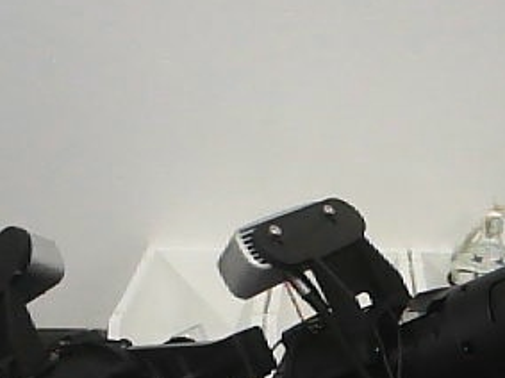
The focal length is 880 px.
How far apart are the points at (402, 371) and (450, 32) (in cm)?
67.6
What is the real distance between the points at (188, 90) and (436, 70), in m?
0.28
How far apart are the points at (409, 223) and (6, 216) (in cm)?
48.2
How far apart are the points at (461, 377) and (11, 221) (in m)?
0.84
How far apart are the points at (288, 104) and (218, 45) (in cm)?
9.8
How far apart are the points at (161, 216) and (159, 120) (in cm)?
11.5
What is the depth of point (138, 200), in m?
1.03
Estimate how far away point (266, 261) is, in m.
0.36
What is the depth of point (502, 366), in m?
0.33
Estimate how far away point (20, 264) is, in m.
0.35
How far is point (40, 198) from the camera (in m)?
1.03
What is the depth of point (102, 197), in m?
1.03
